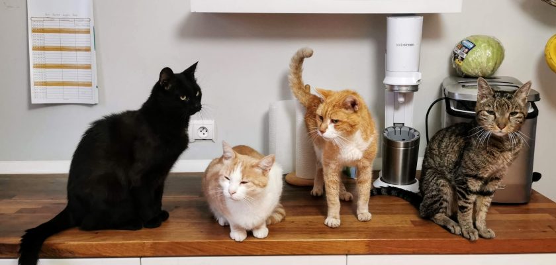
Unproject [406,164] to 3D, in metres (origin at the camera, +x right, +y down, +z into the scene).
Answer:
(0.45, 0.11, 1.66)

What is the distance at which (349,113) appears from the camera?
1312 millimetres

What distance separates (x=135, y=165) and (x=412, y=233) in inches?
31.6

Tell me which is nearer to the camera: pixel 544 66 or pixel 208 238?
pixel 208 238

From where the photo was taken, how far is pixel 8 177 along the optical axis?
1.83m

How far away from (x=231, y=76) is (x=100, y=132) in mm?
592

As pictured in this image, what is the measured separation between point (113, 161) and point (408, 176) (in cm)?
99

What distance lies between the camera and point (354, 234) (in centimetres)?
134

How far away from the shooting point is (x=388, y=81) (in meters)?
1.63

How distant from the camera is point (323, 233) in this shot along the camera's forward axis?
1351 mm

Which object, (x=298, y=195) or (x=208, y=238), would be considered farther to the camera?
(x=298, y=195)

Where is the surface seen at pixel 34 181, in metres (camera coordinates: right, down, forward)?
(-0.91, 0.18, 1.78)

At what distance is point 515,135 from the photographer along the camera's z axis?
52.3 inches

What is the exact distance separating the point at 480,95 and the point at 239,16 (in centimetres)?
89

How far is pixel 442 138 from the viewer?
1.49 m

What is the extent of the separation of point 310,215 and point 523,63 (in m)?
1.01

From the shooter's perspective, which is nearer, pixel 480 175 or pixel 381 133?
pixel 480 175

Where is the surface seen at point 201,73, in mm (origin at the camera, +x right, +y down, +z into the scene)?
(-290, -222, 1807)

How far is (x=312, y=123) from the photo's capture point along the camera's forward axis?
1510 millimetres

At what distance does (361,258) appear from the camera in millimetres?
1328

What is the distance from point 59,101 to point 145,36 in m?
0.41
